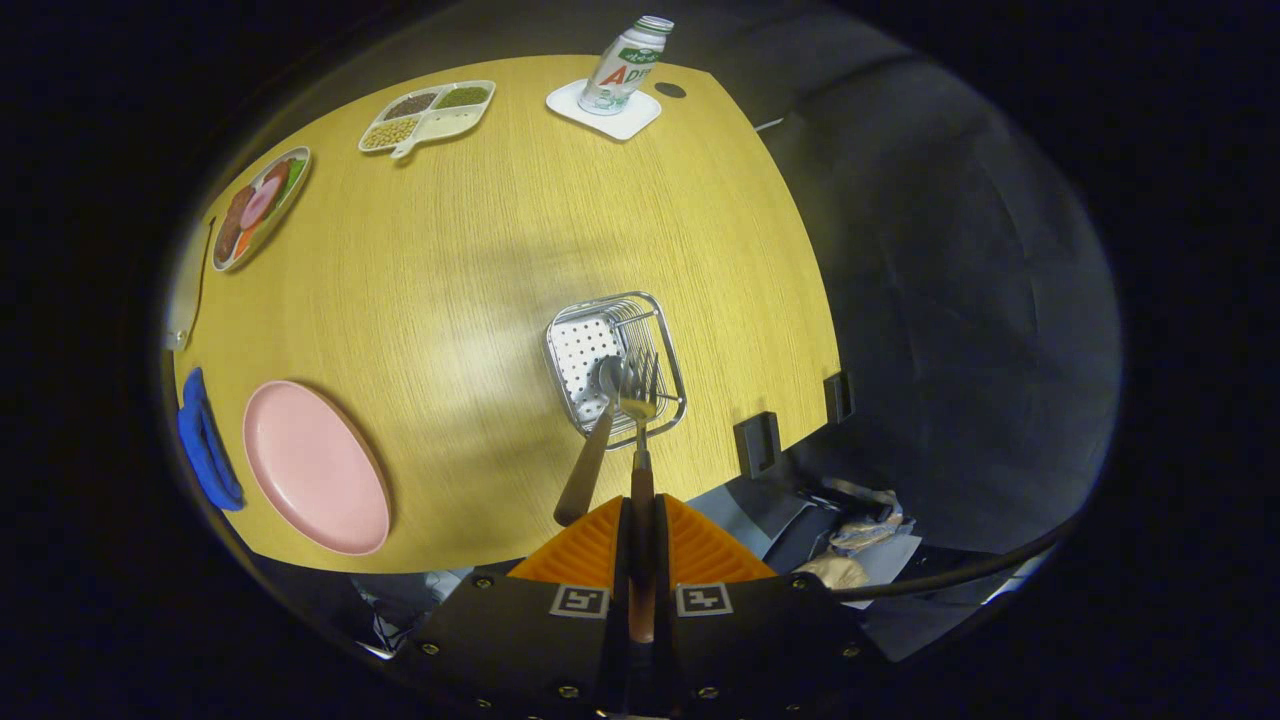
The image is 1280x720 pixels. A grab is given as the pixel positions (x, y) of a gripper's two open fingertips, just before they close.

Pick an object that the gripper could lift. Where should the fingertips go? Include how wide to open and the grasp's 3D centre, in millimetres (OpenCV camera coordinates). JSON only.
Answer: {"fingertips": [[727, 457], [782, 434]], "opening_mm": 90, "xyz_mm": [128, 99, 368]}

